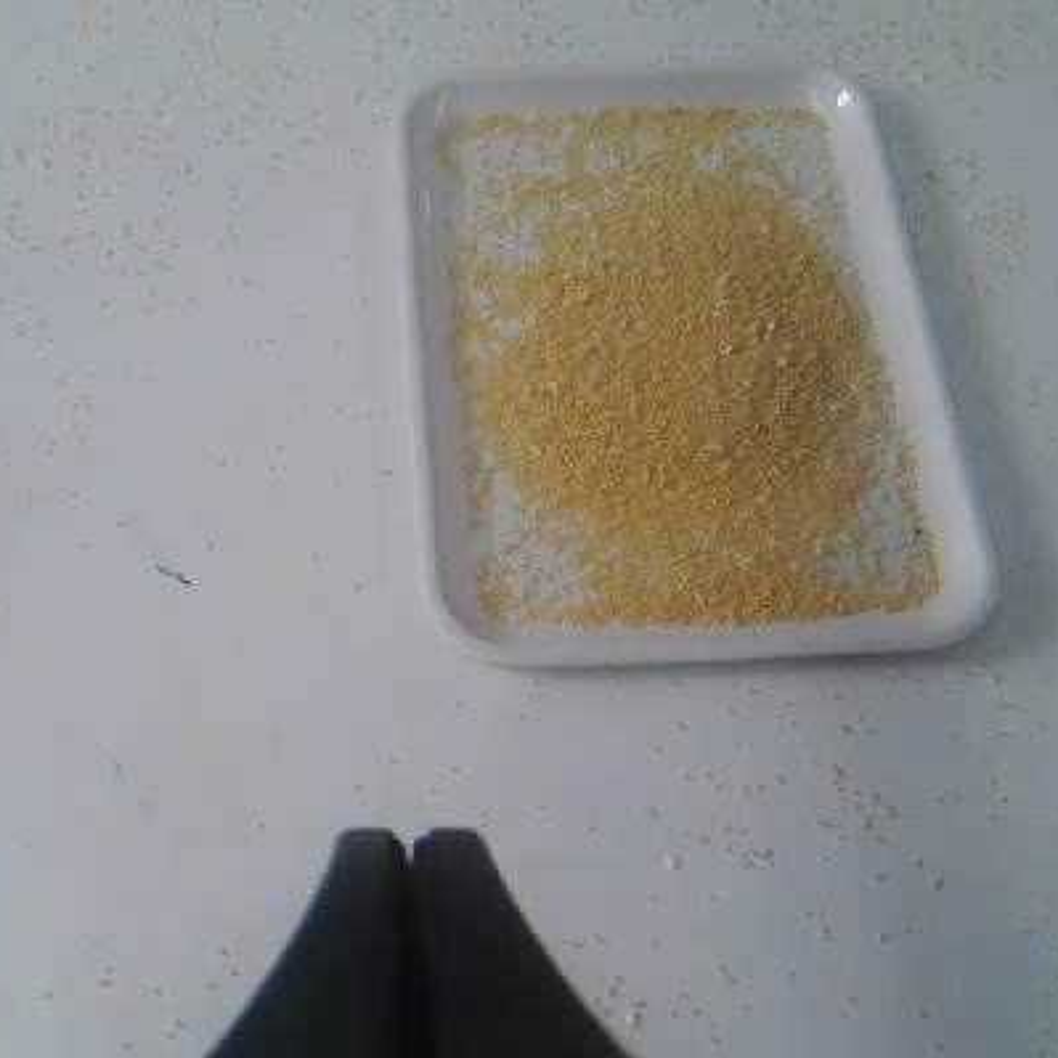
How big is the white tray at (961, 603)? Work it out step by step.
Real size ≈ 18.9 cm
Opposite edges: (416, 381), (932, 348)
Size in pixels = √((932 − 416)² + (381 − 348)²) = 517 px
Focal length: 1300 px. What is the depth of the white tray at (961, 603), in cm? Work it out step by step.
Distance from the camera = focal length × real size / size in pixels = 1300 × 18.9 / 517 = 47.5 cm
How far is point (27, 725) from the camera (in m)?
0.43
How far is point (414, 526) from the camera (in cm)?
46.0
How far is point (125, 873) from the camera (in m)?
0.41
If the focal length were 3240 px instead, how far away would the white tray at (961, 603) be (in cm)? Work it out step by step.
Distance from the camera = focal length × real size / size in pixels = 3240 × 18.9 / 517 = 118.4 cm
